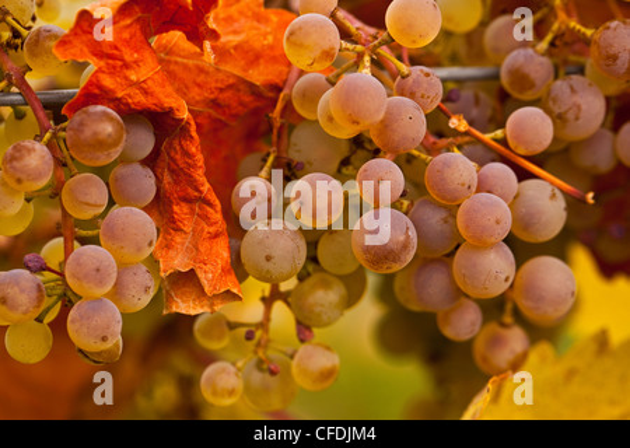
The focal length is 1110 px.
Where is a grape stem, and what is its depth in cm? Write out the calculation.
Pixel: (514, 157)
Endpoints: (438, 108), (592, 203)
Size in pixels = √((592 - 438)² + (203 - 108)²) = 181 px
Physical size ≈ 3.8 cm
Depth = focal length · physical size / size in pixels = 1110 · 3.8 / 181 = 23.3 cm
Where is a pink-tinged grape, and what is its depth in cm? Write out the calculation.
Pixel: (545, 290)
Endpoints: (543, 324), (545, 255)
Size in pixels = √((545 - 543)² + (324 - 255)²) = 69 px
Physical size ≈ 1.5 cm
Depth = focal length · physical size / size in pixels = 1110 · 1.5 / 69 = 24.1 cm
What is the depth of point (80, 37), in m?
0.212
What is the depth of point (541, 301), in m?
0.244
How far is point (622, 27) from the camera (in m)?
0.242
